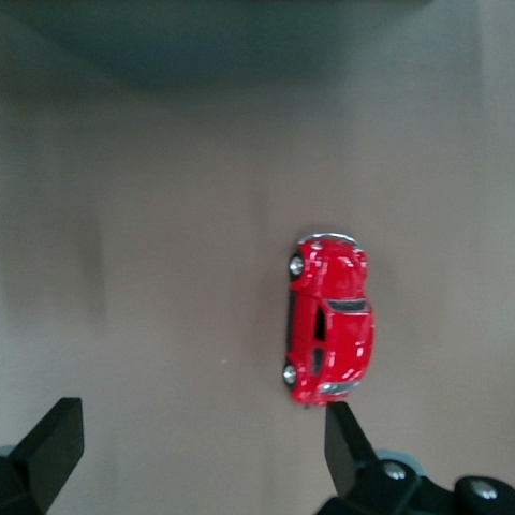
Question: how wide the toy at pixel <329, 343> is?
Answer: 4.6 cm

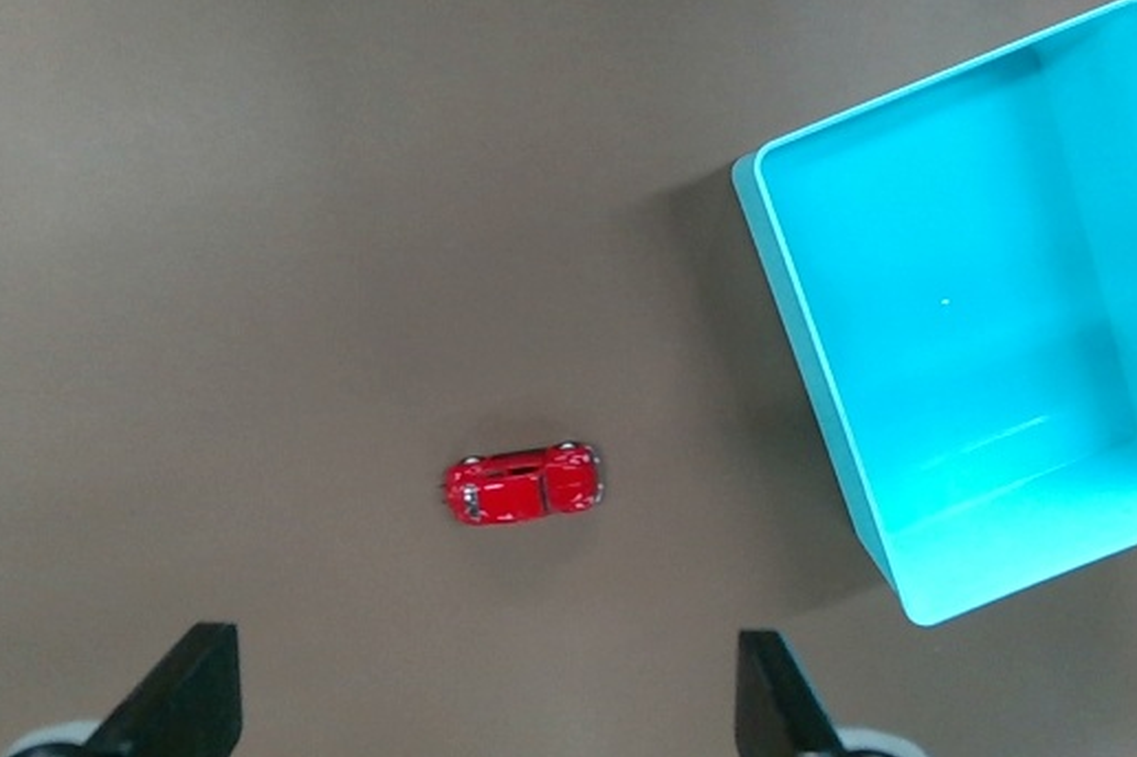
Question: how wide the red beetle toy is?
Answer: 3.9 cm

